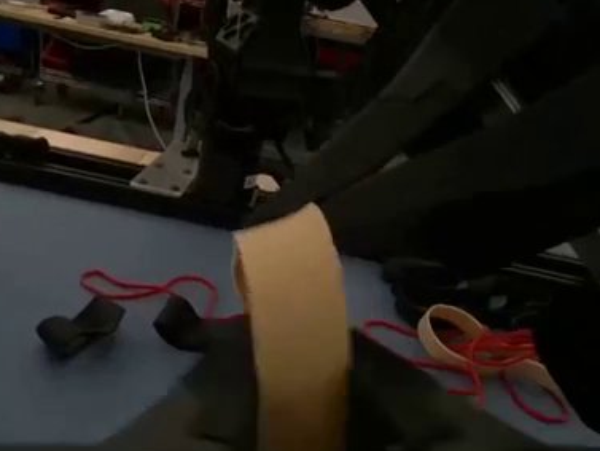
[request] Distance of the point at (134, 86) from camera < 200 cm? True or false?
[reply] False.
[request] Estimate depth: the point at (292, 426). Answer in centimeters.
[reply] 8.0 cm.
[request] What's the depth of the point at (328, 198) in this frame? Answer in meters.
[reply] 0.103 m.
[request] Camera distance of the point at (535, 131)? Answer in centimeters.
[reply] 11.4 cm.
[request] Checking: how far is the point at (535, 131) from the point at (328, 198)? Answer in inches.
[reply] 1.9 in.
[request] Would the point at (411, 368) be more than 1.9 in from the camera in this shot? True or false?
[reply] True.
